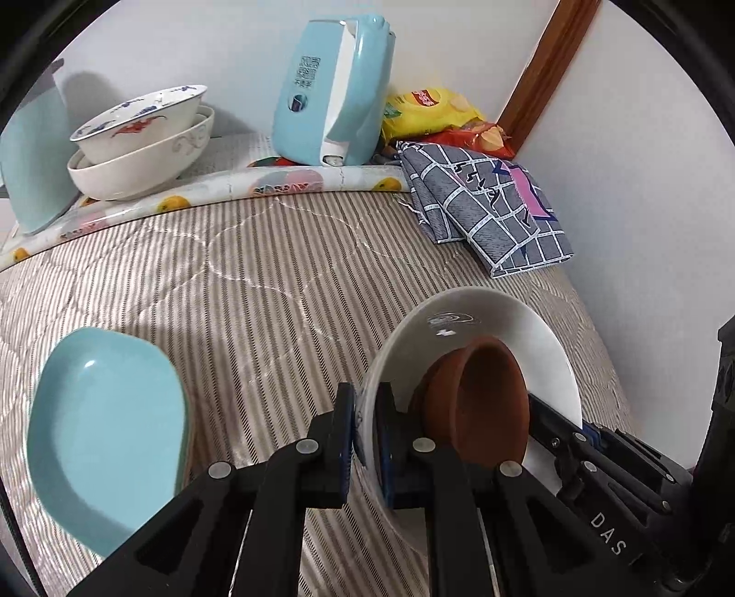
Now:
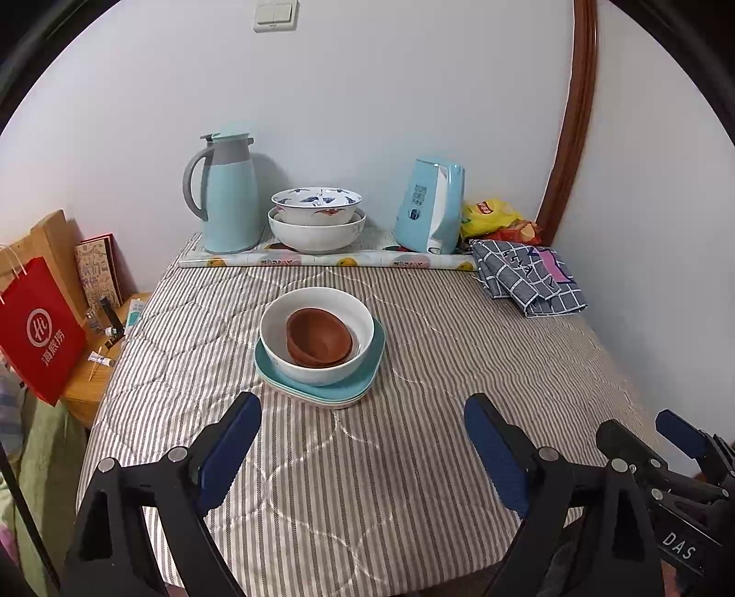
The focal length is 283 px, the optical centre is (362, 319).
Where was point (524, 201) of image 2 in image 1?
[484, 99]
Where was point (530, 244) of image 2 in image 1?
[496, 157]
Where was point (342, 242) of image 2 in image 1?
[163, 172]
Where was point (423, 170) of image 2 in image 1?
[319, 32]
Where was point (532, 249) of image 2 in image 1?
[499, 164]
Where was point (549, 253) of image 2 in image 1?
[521, 173]
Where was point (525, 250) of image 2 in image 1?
[490, 165]
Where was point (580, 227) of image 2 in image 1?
[560, 145]
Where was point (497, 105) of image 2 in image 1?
out of view
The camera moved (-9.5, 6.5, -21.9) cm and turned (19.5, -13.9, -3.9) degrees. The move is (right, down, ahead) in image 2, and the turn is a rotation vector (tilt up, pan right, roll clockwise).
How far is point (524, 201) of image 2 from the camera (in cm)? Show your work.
Match in image 1: (484, 99)
Lens distortion: too large to triangulate
Estimated depth ≈ 68.5 cm
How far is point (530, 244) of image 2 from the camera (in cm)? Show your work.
Match in image 1: (496, 157)
Lens distortion: too large to triangulate
Estimated depth ≈ 56.1 cm
